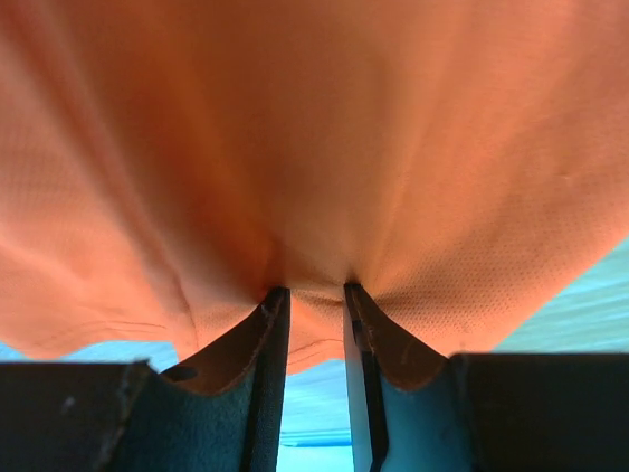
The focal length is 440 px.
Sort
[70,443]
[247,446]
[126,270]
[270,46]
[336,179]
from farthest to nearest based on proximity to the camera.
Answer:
[126,270] → [336,179] → [270,46] → [247,446] → [70,443]

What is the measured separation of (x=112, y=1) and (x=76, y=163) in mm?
50

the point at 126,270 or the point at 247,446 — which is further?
the point at 126,270

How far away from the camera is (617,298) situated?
0.463ft

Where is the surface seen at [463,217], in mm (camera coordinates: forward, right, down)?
(122, 42, -5)

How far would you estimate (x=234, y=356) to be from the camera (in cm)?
8.4

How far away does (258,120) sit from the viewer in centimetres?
10.3

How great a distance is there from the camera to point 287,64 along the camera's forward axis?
0.300ft

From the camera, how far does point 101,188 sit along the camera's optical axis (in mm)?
128

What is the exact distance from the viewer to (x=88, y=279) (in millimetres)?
155

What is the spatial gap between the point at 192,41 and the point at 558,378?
90mm

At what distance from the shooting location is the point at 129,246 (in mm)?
145

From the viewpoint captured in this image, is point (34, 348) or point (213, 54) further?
point (34, 348)

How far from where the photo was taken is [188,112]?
0.107m

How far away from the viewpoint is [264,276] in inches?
5.79

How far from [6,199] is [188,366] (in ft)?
0.295

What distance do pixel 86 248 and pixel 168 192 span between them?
4.2 cm

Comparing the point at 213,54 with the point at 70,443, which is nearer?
the point at 70,443

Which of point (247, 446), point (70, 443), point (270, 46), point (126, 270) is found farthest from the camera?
point (126, 270)

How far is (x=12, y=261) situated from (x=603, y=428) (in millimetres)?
170

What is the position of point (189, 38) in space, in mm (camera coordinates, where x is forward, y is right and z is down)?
(92, -26, -41)

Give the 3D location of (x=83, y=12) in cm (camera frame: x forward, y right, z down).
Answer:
(9.0, -4.7, -4.6)

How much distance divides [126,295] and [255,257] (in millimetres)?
56
